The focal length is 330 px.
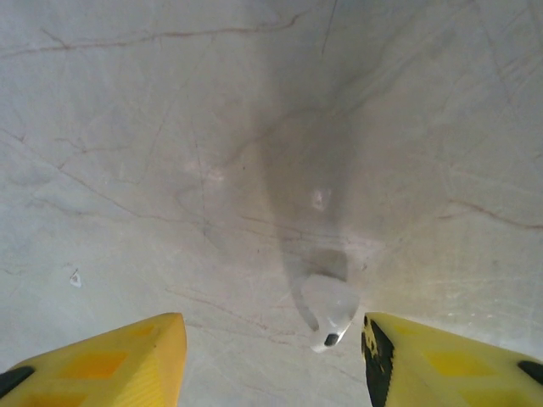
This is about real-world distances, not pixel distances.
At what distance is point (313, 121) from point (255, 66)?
18 millimetres

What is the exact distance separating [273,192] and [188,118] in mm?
29

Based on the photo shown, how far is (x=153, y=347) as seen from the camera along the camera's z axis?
0.232 ft

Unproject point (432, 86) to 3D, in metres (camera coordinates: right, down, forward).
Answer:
(0.033, -0.024, 0.067)

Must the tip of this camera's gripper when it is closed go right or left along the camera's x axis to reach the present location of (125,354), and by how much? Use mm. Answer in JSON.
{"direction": "left", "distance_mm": 31}

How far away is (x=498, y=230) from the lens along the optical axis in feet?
0.254

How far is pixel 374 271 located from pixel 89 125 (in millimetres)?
92

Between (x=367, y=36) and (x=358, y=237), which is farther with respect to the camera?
(x=358, y=237)

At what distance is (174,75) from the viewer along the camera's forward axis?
3.19 inches

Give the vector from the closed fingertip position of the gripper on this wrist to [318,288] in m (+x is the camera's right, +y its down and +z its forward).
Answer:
(0.014, -0.009, 0.009)

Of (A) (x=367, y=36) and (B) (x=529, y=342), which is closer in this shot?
(A) (x=367, y=36)

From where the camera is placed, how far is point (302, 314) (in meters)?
0.109

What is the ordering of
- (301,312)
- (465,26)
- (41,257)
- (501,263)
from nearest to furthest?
(465,26)
(501,263)
(301,312)
(41,257)

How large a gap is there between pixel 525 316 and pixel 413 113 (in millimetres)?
63

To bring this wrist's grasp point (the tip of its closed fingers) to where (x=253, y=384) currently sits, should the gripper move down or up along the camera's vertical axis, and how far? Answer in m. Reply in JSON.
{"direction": "down", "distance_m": 0.040}

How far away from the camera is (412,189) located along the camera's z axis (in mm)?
78

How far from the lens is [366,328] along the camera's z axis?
0.088 m

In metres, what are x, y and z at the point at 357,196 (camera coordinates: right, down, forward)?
(0.022, -0.002, 0.083)

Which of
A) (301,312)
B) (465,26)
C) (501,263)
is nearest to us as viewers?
(465,26)

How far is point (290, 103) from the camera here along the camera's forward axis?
0.251ft

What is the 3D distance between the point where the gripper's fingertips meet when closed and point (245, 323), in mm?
29

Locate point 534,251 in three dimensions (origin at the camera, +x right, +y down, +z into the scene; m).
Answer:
(0.063, 0.011, 0.077)

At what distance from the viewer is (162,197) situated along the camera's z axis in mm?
101

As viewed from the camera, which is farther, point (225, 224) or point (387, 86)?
point (225, 224)

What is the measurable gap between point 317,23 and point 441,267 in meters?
0.067

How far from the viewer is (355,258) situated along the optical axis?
92 millimetres

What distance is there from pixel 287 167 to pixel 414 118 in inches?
1.23
